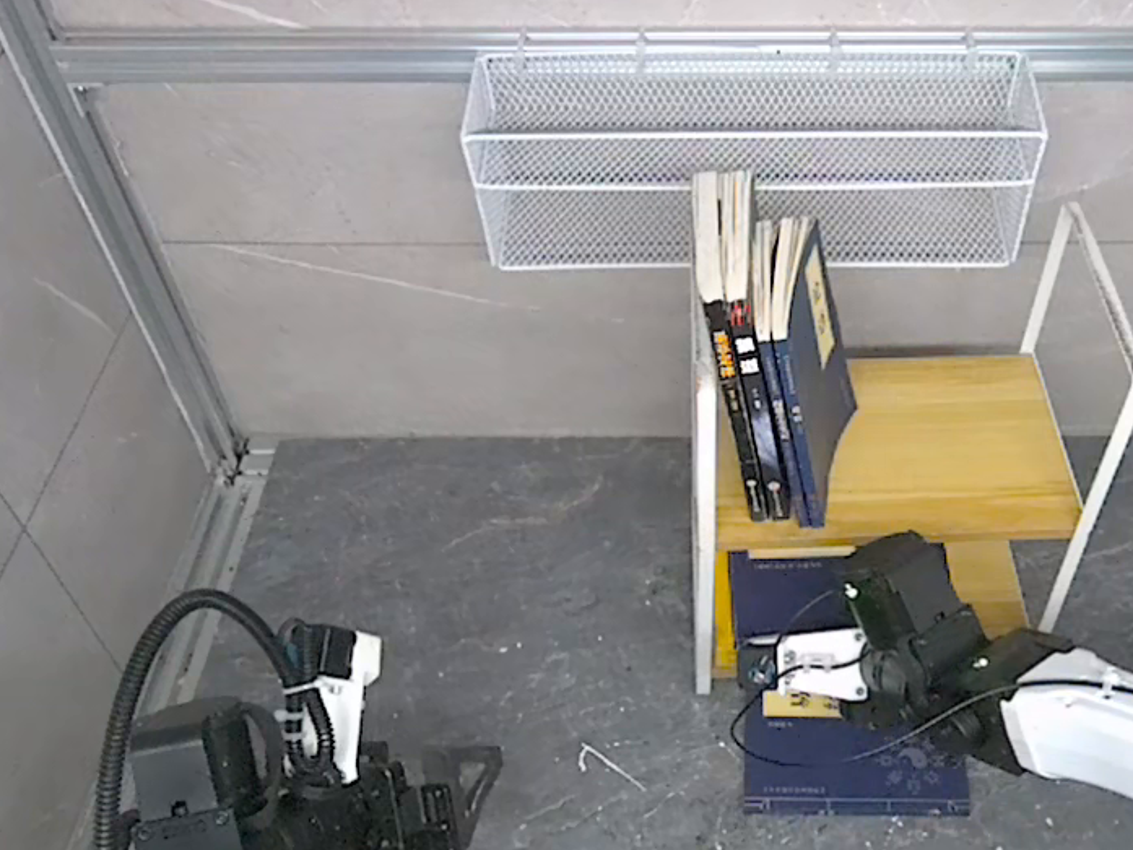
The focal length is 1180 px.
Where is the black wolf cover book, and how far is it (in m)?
(753, 371), 0.777 m
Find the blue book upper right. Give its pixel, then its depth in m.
(777, 242), 0.816 m
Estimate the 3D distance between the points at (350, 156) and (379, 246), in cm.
8.7
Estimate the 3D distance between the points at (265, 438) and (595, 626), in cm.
44.3
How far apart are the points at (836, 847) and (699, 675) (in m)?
0.183
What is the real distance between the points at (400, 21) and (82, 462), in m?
0.460
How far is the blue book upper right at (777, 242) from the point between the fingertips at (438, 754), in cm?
42.0
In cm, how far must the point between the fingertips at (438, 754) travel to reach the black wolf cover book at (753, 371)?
33.4
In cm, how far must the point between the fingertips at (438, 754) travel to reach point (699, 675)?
27.3
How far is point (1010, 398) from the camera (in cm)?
97.5
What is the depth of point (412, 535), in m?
1.159
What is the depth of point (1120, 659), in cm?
107.0
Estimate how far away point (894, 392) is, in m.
0.991
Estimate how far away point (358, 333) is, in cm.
116.1
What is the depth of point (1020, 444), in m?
0.947
